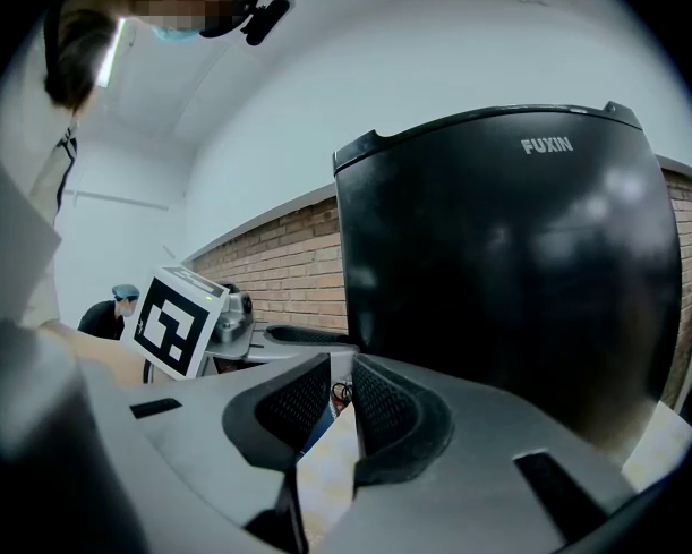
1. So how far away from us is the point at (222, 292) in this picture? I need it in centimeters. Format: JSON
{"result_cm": 14.5}
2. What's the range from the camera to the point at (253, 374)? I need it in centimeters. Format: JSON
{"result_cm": 6.8}
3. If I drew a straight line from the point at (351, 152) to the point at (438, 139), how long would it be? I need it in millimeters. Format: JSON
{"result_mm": 90}
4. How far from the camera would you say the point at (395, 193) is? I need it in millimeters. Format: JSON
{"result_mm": 142}
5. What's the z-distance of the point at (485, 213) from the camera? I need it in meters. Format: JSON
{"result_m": 0.106}
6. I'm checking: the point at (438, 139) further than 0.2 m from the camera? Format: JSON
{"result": false}
